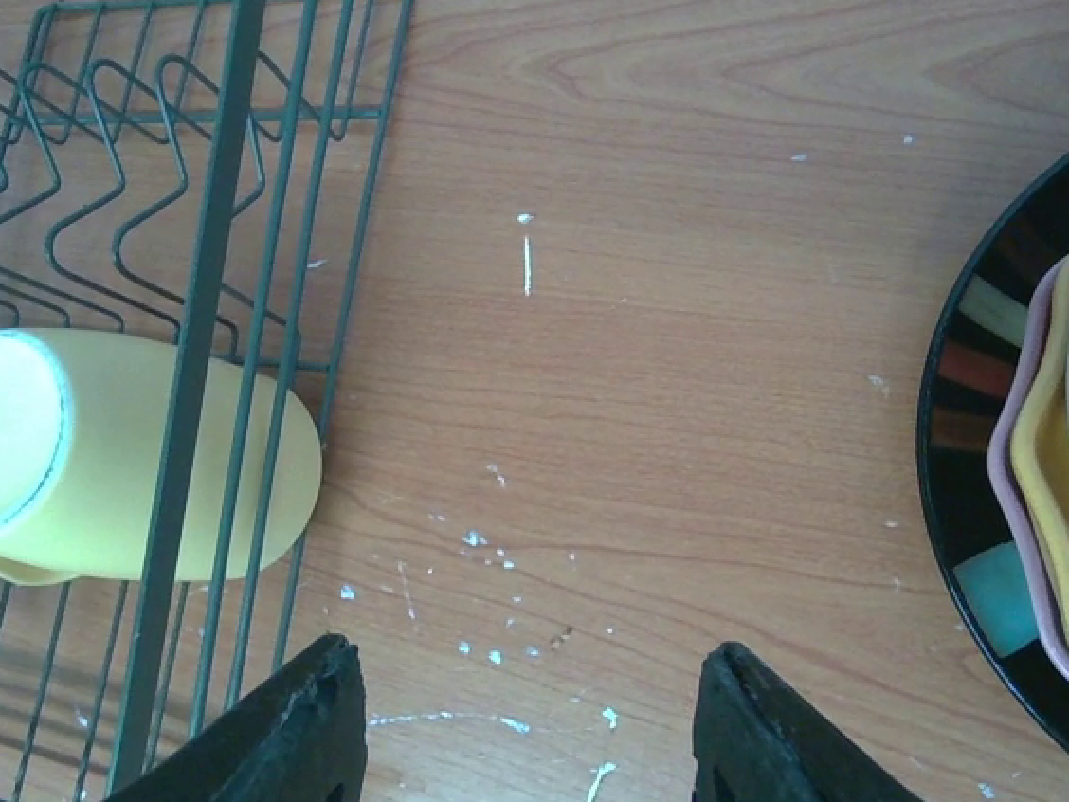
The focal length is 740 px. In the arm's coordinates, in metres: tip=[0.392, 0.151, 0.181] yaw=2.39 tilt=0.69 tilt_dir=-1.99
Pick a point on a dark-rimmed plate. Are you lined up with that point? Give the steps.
Dark-rimmed plate: at (1068, 201)
Spot straight below the gripper: (664, 586)
Offset right in the picture ≈ 0.123 m
Offset up in the picture ≈ 0.113 m
Picture right, in the arm's axes = (cos(yaw), sin(yaw)) = (cos(2.39), sin(2.39)) = (-0.731, 0.683)
Picture up, in the arm's axes = (-sin(yaw), cos(yaw)) = (-0.683, -0.731)
Move = offset right * picture right + offset up * picture up = 0.123 * (-0.731, 0.683) + 0.113 * (-0.683, -0.731) = (-0.167, 0.001) m
Target = tip + move = (0.392, 0.151) + (-0.167, 0.001) = (0.225, 0.152) m
Length of the move = sqrt((-0.167)^2 + 0.001^2) = 0.167 m
Lined up (within 0.02 m)? 0.167 >= 0.02, so no
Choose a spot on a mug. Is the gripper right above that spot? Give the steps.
Mug: at (40, 423)
Spot straight below the gripper: (664, 586)
Offset right in the picture ≈ -0.146 m
Offset up in the picture ≈ 0.047 m
Picture right, in the arm's axes = (cos(yaw), sin(yaw)) = (cos(2.39), sin(2.39)) = (-0.731, 0.683)
Picture up, in the arm's axes = (-sin(yaw), cos(yaw)) = (-0.683, -0.731)
Move = offset right * picture right + offset up * picture up = -0.146 * (-0.731, 0.683) + 0.047 * (-0.683, -0.731) = (0.075, -0.134) m
Target = tip + move = (0.392, 0.151) + (0.075, -0.134) = (0.467, 0.017) m
Length of the move = sqrt(0.075^2 + (-0.134)^2) = 0.154 m
Lined up (within 0.02 m)? 0.154 >= 0.02, so no
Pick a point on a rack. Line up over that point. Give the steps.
Rack: at (16, 164)
Spot straight below the gripper: (664, 586)
Offset right in the picture ≈ -0.312 m
Offset up in the picture ≈ 0.204 m
Picture right, in the arm's axes = (cos(yaw), sin(yaw)) = (cos(2.39), sin(2.39)) = (-0.731, 0.683)
Picture up, in the arm's axes = (-sin(yaw), cos(yaw)) = (-0.683, -0.731)
Move = offset right * picture right + offset up * picture up = -0.312 * (-0.731, 0.683) + 0.204 * (-0.683, -0.731) = (0.089, -0.362) m
Target = tip + move = (0.392, 0.151) + (0.089, -0.362) = (0.481, -0.211) m
Length of the move = sqrt(0.089^2 + (-0.362)^2) = 0.373 m
Lined up before the move (within 0.02 m)? 0.373 >= 0.02, so no
